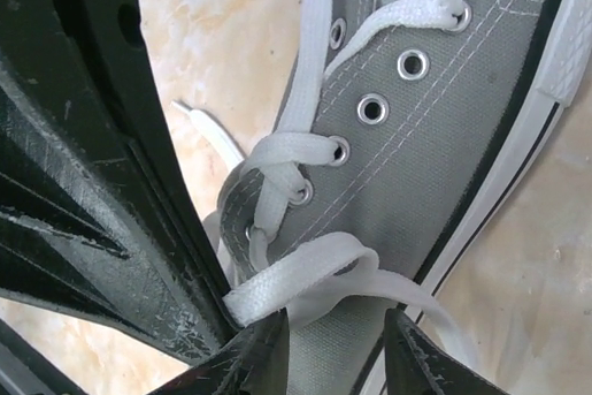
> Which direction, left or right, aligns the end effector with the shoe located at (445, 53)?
Right
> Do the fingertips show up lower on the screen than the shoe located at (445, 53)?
Yes
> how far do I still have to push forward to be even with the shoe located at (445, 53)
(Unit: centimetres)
Roughly 5.0cm
